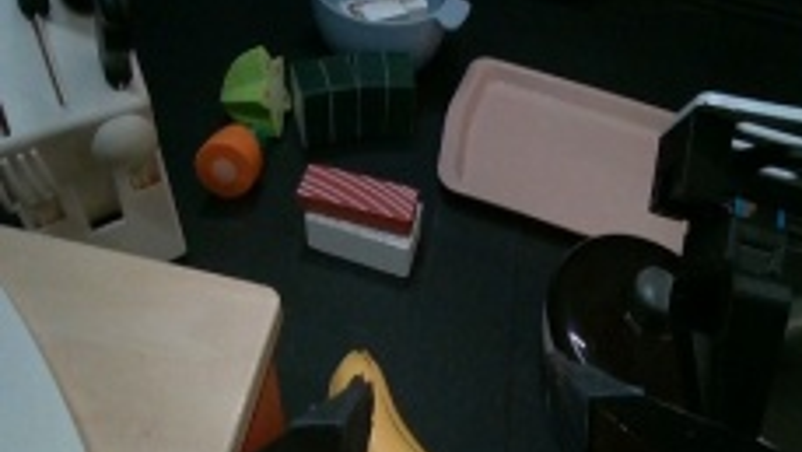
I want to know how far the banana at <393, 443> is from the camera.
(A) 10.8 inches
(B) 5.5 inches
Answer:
A
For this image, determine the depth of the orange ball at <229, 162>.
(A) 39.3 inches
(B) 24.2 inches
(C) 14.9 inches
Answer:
C
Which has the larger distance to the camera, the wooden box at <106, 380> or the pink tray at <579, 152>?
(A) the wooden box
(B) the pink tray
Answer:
B
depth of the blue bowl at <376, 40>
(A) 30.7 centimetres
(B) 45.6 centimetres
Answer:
B
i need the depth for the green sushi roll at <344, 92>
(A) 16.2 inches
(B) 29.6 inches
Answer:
A
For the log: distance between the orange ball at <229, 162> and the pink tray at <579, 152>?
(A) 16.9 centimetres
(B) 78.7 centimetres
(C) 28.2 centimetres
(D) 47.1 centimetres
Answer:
C
